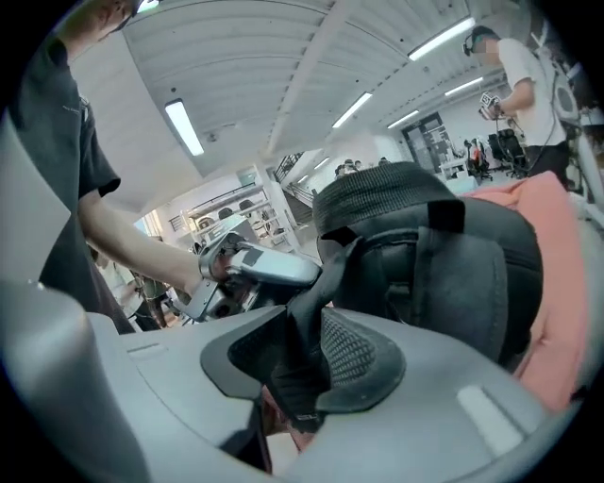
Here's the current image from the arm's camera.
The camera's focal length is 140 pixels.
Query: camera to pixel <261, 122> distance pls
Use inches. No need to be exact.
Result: Pixel <261, 122> sits about 91 in away.
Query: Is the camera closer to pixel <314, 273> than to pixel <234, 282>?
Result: Yes.
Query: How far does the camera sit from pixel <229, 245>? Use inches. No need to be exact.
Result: I'd say 7 in.
